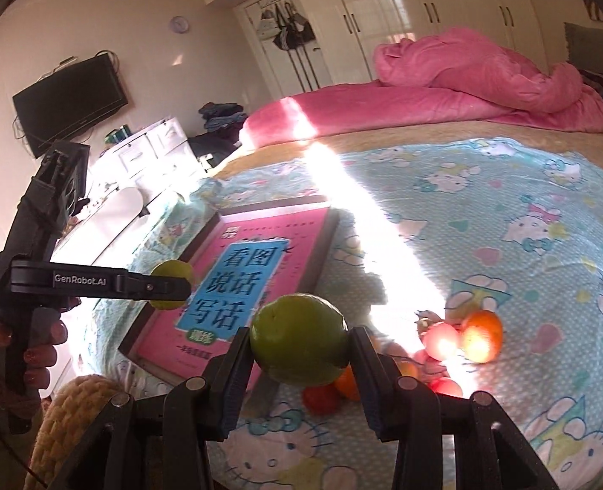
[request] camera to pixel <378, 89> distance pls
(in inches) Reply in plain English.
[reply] From the viewpoint of this photo, pixel <378, 89> is 29.6 inches away.
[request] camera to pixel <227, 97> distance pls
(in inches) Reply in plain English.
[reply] From the viewpoint of this photo, pixel <227, 97> is 94.2 inches away.
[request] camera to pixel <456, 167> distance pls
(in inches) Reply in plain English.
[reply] From the viewpoint of this photo, pixel <456, 167> is 15.5 inches away.
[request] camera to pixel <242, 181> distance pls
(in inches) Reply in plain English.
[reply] From the viewpoint of this photo, pixel <242, 181> is 25.5 inches away.
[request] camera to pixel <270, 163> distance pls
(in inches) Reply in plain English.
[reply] From the viewpoint of this photo, pixel <270, 163> is 27.4 inches away.
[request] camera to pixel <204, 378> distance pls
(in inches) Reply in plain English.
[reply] From the viewpoint of this photo, pixel <204, 378> is 2.9 inches away.
